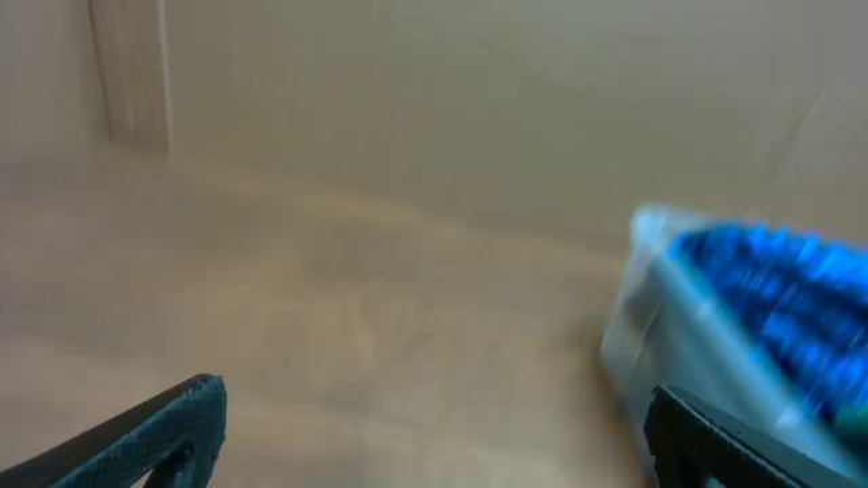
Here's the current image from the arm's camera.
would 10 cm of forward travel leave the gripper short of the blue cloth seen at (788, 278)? Yes.
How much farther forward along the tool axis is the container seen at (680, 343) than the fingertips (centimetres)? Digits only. 16.0
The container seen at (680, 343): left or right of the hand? right
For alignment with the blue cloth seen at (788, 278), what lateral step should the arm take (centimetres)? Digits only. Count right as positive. 22.9
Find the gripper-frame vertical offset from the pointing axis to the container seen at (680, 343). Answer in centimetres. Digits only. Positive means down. 11.3
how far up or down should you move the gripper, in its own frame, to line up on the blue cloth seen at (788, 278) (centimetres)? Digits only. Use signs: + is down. 7.1
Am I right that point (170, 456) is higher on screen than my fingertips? No.
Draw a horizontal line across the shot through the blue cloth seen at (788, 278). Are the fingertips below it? Yes.
